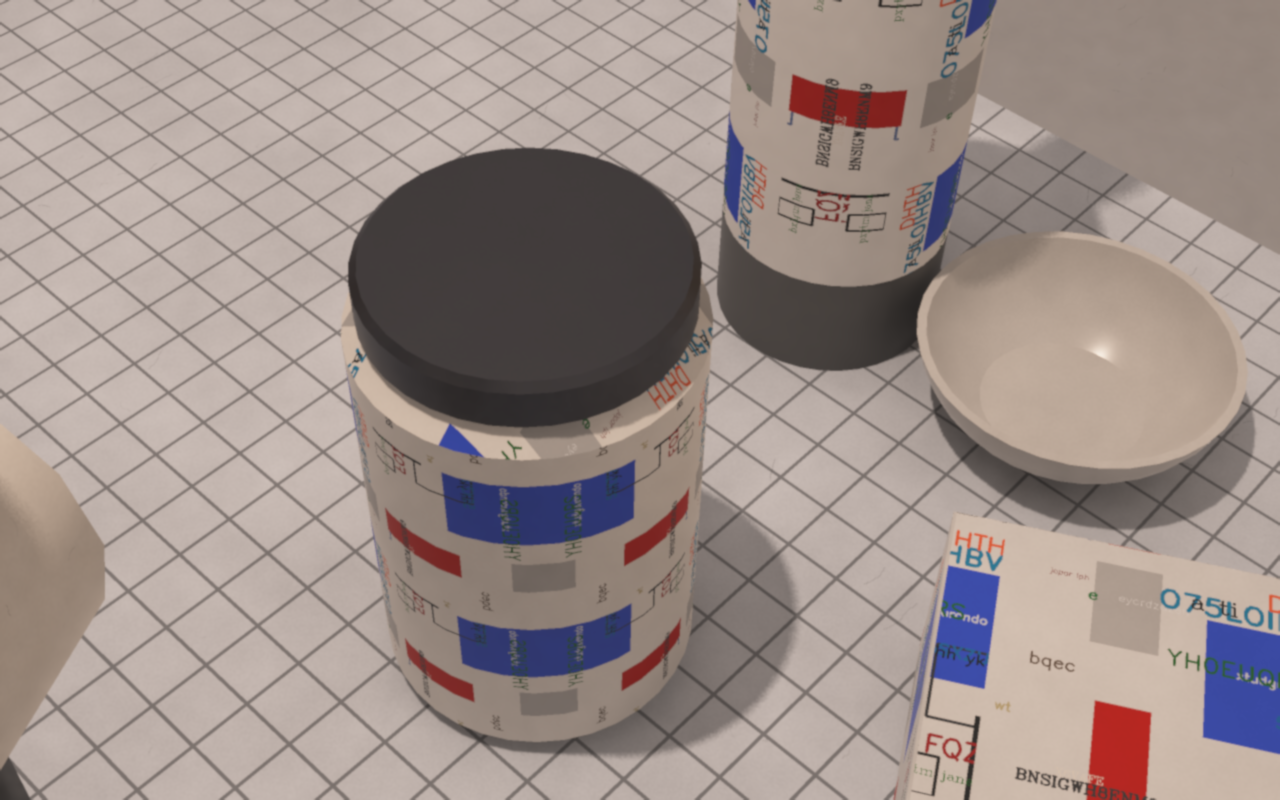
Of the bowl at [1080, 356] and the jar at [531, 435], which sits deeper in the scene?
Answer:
The bowl.
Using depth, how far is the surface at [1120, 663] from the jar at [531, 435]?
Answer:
Approximately 6.3 inches.
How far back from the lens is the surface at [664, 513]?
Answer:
Approximately 16.4 inches.
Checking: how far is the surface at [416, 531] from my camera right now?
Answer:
Approximately 16.2 inches.
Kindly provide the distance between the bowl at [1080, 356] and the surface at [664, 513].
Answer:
Approximately 8.5 inches.
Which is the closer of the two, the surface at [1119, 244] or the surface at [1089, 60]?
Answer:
The surface at [1119, 244].
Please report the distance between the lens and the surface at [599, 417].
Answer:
Approximately 15.0 inches.
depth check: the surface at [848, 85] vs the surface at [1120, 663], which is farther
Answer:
The surface at [848, 85].
